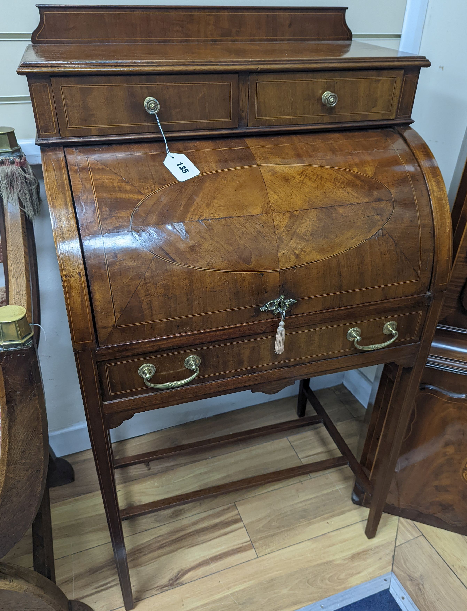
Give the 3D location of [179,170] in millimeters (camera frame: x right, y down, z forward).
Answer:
(-113, -281, 936)

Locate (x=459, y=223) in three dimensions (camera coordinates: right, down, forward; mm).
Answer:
(622, -227, 1234)

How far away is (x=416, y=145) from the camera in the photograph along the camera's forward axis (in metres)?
1.07

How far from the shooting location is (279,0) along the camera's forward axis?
1.31 metres

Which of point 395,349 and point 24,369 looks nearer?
point 24,369

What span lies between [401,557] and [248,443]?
67cm

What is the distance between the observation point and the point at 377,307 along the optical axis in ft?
3.41

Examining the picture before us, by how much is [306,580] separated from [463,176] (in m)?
1.29

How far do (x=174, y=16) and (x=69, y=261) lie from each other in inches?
31.4

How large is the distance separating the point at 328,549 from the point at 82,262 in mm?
1257

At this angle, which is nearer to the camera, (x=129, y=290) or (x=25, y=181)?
(x=129, y=290)

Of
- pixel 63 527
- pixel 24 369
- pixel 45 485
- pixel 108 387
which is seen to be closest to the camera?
pixel 24 369

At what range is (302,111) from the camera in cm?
104

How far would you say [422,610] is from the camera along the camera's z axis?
1.33 meters

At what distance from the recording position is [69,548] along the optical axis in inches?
58.5

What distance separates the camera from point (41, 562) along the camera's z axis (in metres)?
1.15

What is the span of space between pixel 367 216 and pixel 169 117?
48 cm

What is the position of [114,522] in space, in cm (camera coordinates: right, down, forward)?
(-30, 55, 114)

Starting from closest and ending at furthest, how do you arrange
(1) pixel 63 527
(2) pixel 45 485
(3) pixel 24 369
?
1. (3) pixel 24 369
2. (2) pixel 45 485
3. (1) pixel 63 527

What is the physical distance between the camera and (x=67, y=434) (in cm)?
175

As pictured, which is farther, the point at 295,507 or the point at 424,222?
the point at 295,507

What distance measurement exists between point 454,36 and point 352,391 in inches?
57.0

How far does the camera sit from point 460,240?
48.5 inches
